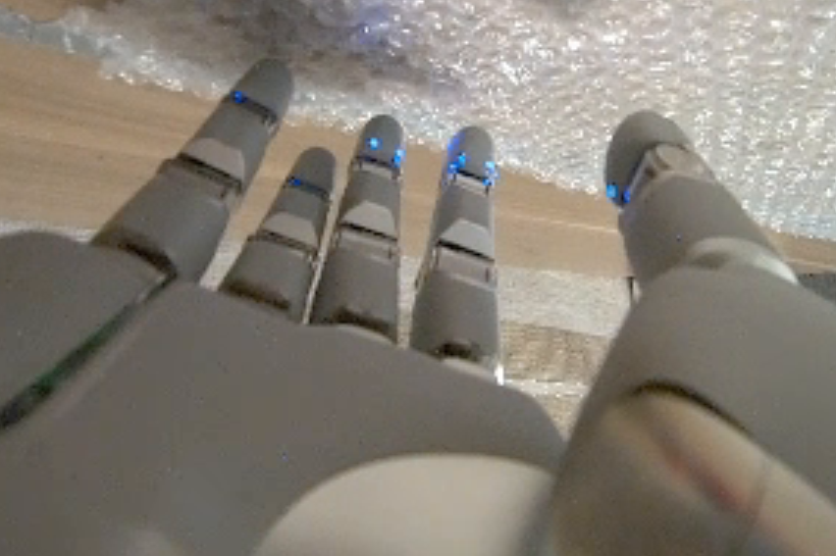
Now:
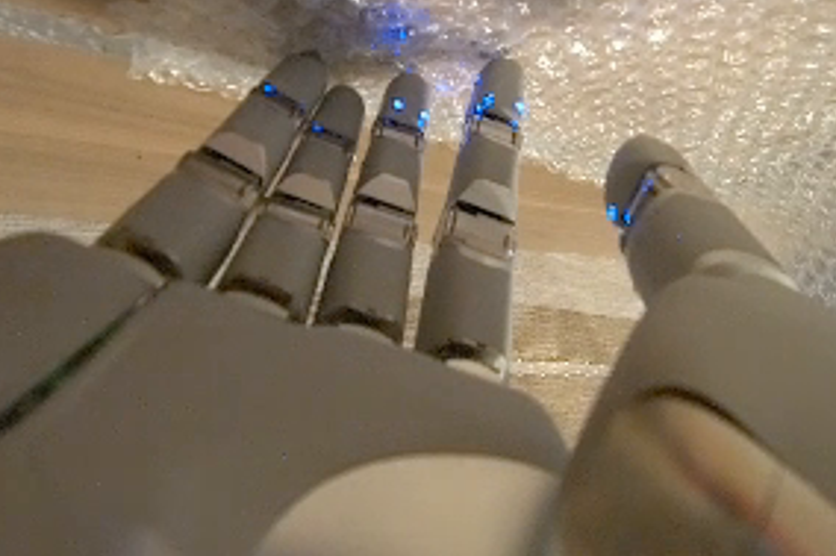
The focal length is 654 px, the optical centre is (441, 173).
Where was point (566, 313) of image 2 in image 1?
[560, 332]
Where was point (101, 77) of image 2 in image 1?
[39, 69]
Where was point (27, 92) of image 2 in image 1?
out of view
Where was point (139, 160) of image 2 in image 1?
[105, 161]
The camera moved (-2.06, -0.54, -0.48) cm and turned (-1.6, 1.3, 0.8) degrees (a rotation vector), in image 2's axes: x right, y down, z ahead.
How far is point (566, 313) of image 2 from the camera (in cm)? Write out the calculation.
Same point in image 1: (560, 332)
Lens distortion: small, but non-square pixels can throw off triangulation
Estimated depth: about 66.0 cm
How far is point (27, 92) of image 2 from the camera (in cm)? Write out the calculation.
Same point in image 1: out of view, so can't triangulate
Estimated depth: about 20.4 cm
